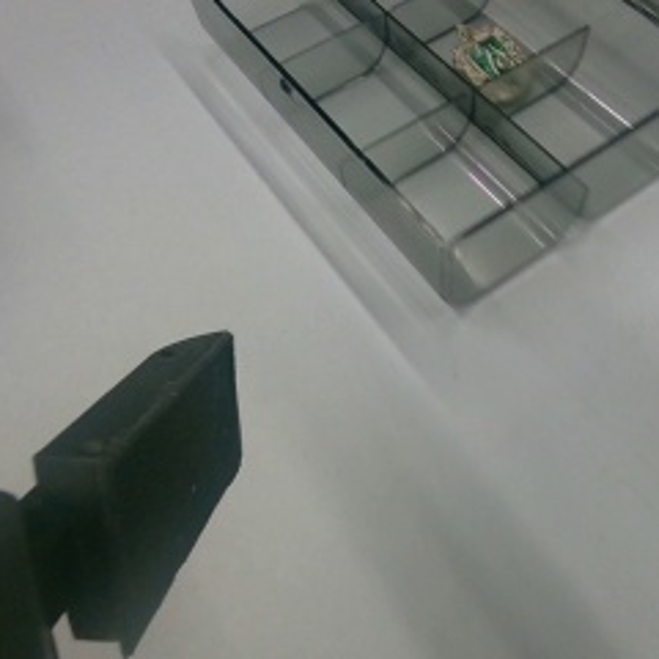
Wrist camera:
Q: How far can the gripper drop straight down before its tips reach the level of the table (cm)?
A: 8.0
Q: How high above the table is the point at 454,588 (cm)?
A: 0.0
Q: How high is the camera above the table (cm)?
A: 18.4
